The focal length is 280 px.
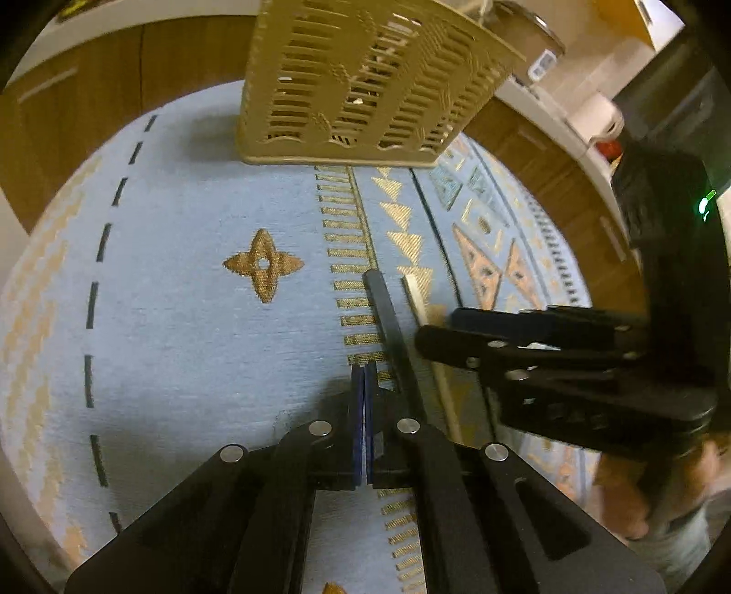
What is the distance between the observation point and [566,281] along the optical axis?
28.1 cm

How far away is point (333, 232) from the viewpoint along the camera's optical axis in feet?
0.557

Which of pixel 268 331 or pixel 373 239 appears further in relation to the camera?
pixel 373 239

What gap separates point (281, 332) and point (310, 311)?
0.064ft

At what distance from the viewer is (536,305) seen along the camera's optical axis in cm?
23.0

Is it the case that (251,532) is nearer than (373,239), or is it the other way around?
(251,532)

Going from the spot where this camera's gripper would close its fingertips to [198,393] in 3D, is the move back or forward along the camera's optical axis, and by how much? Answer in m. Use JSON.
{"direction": "back", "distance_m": 0.023}

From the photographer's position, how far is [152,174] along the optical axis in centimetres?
13.4

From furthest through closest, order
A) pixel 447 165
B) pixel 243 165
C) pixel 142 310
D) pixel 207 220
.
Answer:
1. pixel 447 165
2. pixel 243 165
3. pixel 207 220
4. pixel 142 310

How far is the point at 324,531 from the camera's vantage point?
0.102 meters

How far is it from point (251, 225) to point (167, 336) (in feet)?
0.258

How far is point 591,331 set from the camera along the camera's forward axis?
11.5 cm

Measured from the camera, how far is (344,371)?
14.0 centimetres

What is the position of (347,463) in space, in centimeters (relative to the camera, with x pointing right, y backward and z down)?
(-0.5, -6.7, 4.3)

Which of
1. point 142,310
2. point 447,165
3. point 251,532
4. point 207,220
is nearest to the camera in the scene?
point 251,532

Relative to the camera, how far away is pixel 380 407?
0.090 meters

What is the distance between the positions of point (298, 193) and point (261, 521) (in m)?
0.176

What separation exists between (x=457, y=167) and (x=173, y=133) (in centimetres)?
27.4

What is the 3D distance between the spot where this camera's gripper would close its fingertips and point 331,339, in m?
0.027

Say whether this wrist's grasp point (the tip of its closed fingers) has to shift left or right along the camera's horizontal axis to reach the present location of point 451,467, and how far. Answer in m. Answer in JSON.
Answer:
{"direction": "right", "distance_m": 0.022}

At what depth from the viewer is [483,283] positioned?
0.681 ft

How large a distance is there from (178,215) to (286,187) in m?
0.073

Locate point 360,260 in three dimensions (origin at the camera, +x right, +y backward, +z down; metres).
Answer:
(-0.003, -0.170, -0.026)

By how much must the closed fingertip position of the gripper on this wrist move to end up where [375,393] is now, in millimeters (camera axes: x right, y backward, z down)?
(4, 32, -2)

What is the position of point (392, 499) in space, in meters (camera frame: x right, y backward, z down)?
(0.014, -0.121, 0.103)

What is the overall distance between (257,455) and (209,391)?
0.062 m
